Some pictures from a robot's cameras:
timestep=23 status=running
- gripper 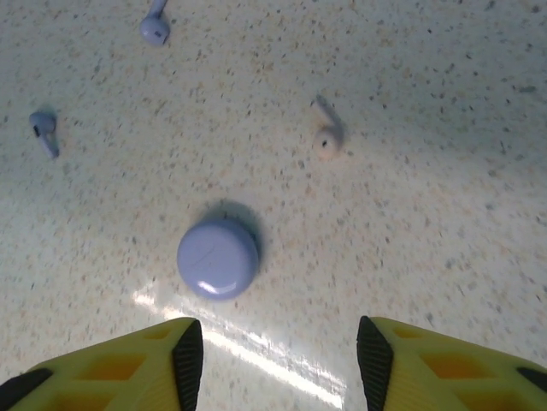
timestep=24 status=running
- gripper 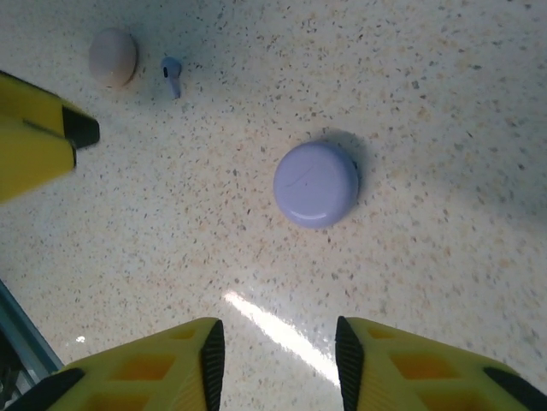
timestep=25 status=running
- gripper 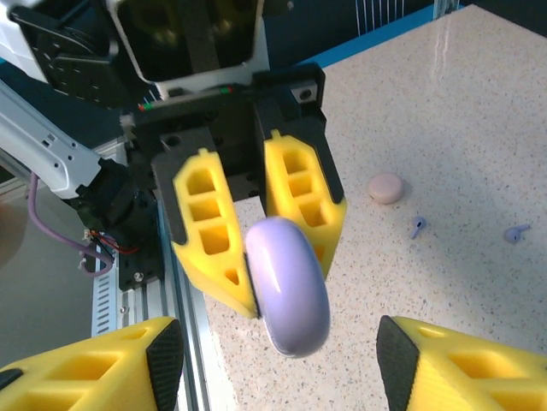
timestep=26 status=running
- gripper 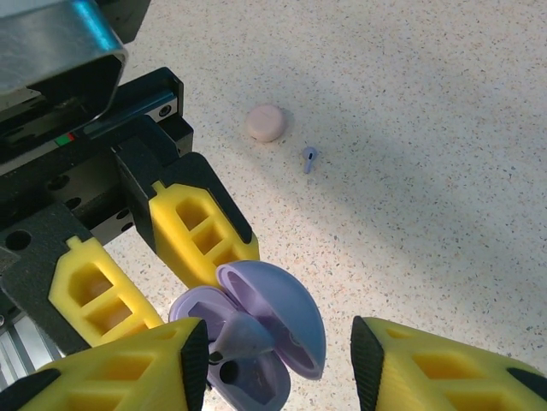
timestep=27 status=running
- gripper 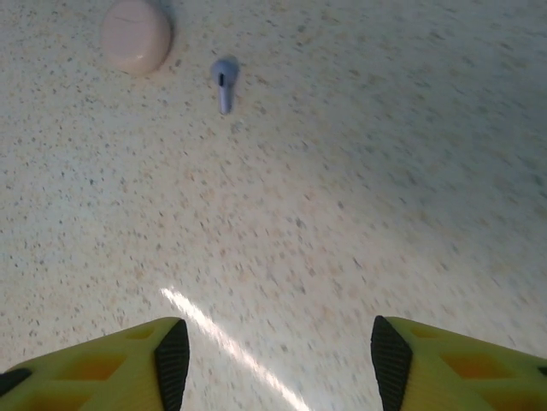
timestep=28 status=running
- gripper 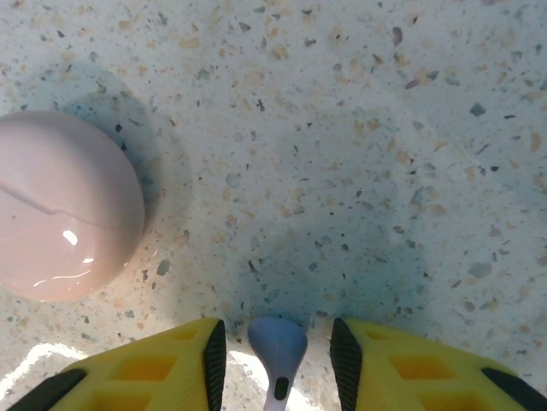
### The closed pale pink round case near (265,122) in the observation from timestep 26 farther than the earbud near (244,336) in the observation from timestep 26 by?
29.8 centimeters

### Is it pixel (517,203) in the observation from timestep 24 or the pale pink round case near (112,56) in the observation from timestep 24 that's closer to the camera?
pixel (517,203) in the observation from timestep 24

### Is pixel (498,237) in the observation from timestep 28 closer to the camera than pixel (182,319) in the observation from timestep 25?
yes

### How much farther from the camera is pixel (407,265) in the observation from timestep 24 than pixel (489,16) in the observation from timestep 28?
10.1 centimeters

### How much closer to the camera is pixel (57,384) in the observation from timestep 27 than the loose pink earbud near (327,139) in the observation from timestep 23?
12.2 centimeters

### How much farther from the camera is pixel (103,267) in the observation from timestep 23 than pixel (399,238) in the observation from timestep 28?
14.7 centimeters

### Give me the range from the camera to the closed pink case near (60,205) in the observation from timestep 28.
7.8 centimeters

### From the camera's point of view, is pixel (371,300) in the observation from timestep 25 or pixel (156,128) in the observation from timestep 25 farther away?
pixel (371,300) in the observation from timestep 25

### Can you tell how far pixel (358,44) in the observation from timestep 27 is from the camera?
19.3 centimeters

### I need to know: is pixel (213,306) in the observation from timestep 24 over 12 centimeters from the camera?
yes

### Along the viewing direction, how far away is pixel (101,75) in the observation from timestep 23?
22.3 centimeters

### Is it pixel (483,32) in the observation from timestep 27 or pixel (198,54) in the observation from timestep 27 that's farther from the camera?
pixel (198,54) in the observation from timestep 27

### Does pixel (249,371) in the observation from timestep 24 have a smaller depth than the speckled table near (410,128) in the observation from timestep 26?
yes

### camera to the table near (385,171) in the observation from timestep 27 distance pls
18.6 centimeters

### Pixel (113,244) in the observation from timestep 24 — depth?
29.9 centimeters

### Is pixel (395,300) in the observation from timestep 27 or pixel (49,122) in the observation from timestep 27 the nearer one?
pixel (395,300) in the observation from timestep 27

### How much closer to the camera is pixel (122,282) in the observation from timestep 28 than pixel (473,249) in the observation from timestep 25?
30.1 centimeters

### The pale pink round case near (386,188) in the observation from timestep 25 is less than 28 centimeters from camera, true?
no

